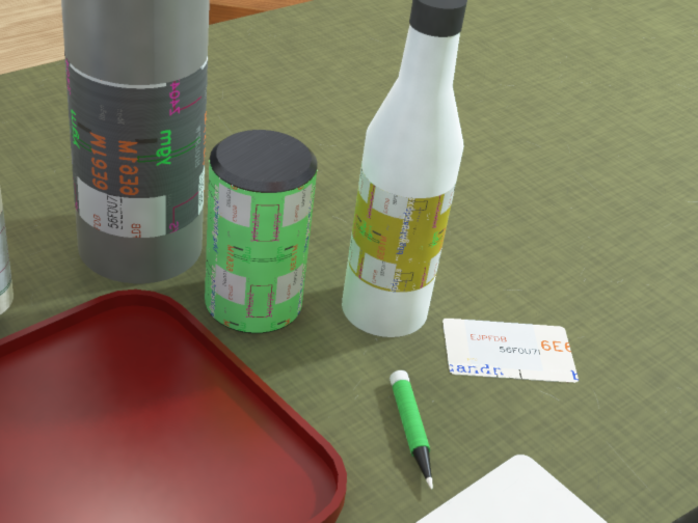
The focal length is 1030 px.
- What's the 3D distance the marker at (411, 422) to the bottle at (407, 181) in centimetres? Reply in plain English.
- roughly 14.5 cm
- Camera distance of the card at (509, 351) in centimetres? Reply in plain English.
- Close to 69.1 cm.
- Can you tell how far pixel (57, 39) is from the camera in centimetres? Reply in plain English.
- Roughly 270.9 cm from the viewpoint.
